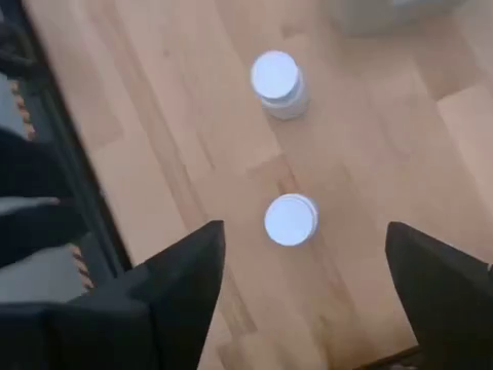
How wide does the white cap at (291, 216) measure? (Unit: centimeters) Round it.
4
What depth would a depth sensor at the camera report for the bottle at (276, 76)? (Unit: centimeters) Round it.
24
